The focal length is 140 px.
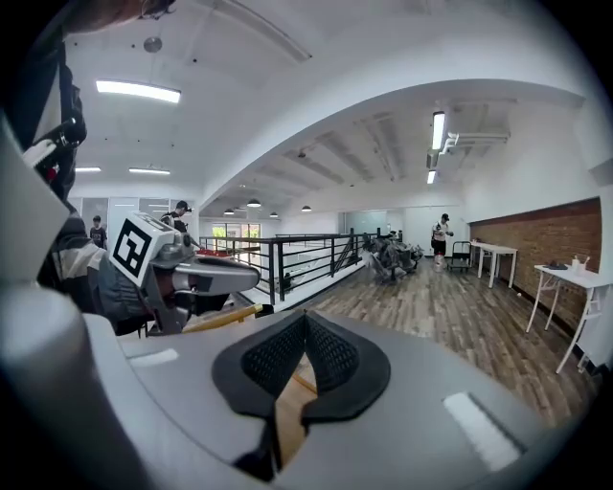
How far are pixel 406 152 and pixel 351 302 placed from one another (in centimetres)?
434.8

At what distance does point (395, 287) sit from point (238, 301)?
2.831 meters

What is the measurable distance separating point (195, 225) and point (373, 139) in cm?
614.7

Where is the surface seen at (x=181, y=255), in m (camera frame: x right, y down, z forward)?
(-0.176, 0.022, 0.165)

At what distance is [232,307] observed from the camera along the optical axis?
185.7 cm

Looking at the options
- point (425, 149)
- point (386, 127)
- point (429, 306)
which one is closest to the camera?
point (429, 306)

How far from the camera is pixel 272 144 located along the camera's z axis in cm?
161.5

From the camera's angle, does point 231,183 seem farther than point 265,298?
Yes

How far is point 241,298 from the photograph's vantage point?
2198mm

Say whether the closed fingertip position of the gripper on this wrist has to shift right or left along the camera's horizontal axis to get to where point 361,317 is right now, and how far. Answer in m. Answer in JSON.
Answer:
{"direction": "right", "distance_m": 0.702}

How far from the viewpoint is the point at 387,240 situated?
4.301m

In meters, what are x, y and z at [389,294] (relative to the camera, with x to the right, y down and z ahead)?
(1.431, 0.953, 2.228)

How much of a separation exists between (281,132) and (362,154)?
135.06 inches

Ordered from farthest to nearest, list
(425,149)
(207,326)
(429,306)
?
(425,149), (429,306), (207,326)

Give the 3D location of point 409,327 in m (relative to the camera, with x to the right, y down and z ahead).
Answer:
(1.160, 1.001, 1.283)

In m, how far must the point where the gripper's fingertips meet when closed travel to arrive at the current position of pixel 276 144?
1.938

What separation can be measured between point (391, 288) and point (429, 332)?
54.17 inches

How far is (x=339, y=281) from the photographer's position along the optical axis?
2.964 metres

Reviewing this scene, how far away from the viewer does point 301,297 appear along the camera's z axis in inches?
84.65

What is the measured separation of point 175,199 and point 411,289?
7.101 metres

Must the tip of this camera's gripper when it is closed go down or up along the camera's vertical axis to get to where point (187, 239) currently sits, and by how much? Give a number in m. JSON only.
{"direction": "up", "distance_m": 0.053}

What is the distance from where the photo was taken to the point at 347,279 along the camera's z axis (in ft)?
10.273

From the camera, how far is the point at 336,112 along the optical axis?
1023 mm

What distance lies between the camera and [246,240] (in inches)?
86.71

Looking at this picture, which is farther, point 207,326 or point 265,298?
point 265,298

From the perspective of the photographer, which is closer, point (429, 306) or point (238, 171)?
point (429, 306)

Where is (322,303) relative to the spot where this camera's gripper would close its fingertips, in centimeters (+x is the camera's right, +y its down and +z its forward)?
(23.9, 92.6, 197.4)
